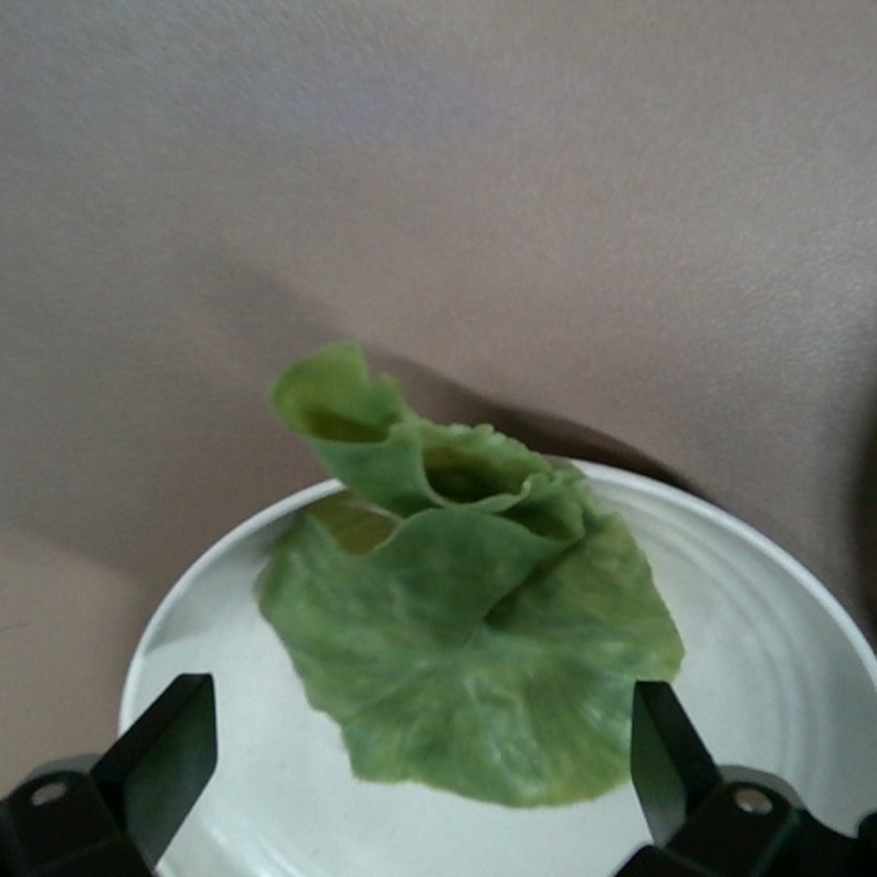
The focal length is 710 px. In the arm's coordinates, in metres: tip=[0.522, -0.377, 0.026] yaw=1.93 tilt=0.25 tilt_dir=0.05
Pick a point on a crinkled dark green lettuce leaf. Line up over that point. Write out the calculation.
Crinkled dark green lettuce leaf: at (474, 620)
Going straight down, the gripper lands at: (434, 670)
Error right in the picture ≈ 0.011 m
Error up in the picture ≈ 0.020 m
Picture right, in the arm's axes = (cos(yaw), sin(yaw)) = (cos(1.93), sin(1.93)) = (-0.352, 0.936)
Picture up, in the arm's axes = (-sin(yaw), cos(yaw)) = (-0.936, -0.352)
Move = error right × picture right + error up × picture up = 0.011 × (-0.352, 0.936) + 0.020 × (-0.936, -0.352) = (-0.023, 0.003) m
Goal = tip + move = (0.522, -0.377) + (-0.023, 0.003) = (0.499, -0.374) m
Distance to move = √((-0.023)² + 0.003²) = 0.023 m
Already lined up (within 0.02 m)? 0.023 ≥ 0.02, so no
